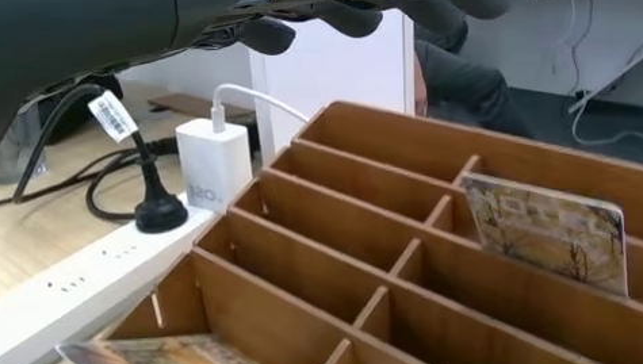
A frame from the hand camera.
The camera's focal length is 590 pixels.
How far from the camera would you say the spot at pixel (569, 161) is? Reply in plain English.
Depth: 234 mm.
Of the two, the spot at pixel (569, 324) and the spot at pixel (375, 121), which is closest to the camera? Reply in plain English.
The spot at pixel (569, 324) sits closer.
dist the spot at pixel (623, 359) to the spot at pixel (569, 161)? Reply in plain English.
Around 81 mm.
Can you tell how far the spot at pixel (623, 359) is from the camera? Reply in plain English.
Maybe 192 mm.
